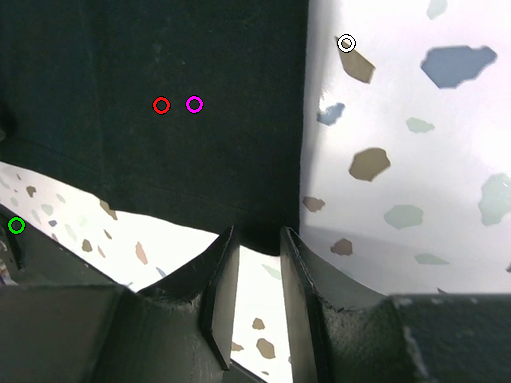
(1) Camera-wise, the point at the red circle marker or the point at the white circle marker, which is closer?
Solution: the point at the white circle marker
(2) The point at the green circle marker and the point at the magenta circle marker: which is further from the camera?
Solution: the point at the green circle marker
